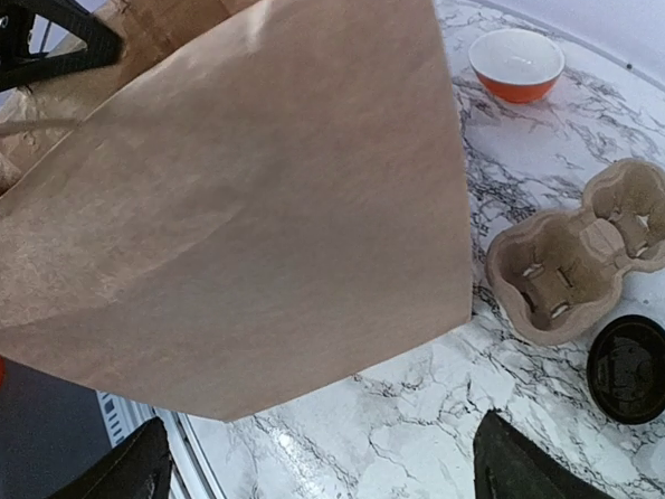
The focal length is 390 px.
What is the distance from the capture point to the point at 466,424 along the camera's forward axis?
283 mm

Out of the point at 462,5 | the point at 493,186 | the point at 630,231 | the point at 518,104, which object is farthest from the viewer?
the point at 462,5

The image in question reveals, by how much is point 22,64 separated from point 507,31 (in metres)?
0.502

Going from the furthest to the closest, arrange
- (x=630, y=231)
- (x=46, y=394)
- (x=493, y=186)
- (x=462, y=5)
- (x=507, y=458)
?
1. (x=462, y=5)
2. (x=46, y=394)
3. (x=493, y=186)
4. (x=630, y=231)
5. (x=507, y=458)

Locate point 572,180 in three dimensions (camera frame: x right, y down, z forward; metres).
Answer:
(0.253, -0.071, 0.348)

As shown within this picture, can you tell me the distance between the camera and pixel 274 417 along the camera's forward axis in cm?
33.8

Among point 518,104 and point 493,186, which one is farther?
point 518,104

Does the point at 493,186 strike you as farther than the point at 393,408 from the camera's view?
Yes

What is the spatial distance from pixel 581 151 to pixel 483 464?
39.5 cm

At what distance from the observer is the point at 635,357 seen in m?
0.251

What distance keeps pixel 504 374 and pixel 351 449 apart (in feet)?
0.476

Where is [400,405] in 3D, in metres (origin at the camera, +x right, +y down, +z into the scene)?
(0.059, 0.133, 0.309)

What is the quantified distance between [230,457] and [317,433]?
0.095 metres

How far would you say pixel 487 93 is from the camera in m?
0.439

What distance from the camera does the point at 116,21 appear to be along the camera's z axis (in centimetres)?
15.8

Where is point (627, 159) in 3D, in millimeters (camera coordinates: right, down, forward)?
(281, -84, 286)

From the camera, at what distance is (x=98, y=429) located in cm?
39.6

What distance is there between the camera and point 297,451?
316 millimetres

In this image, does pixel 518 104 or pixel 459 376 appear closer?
pixel 459 376

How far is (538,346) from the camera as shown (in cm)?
29.2

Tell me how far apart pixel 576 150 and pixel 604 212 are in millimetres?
95

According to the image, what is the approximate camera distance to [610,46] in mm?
414

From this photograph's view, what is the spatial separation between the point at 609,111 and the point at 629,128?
0.034 metres
